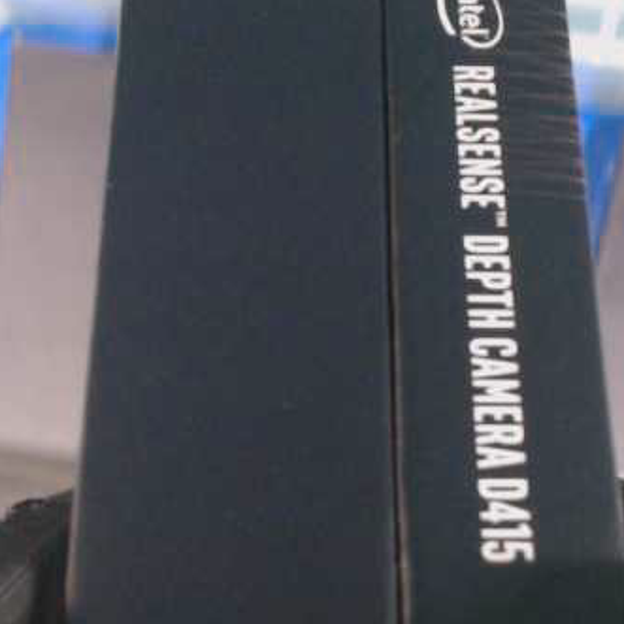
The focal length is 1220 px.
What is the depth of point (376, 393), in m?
0.10
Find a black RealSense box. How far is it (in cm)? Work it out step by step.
Pixel: (347, 577)
Endpoints: (87, 400), (604, 400)
Apparent size = 604 − 87 = 517 px
Physical size ≈ 4.3 cm
Distance = focal length × physical size ÷ apparent size = 1220 × 4.3 ÷ 517 = 10.1 cm
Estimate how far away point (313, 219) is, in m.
0.11
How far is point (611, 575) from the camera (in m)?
0.10
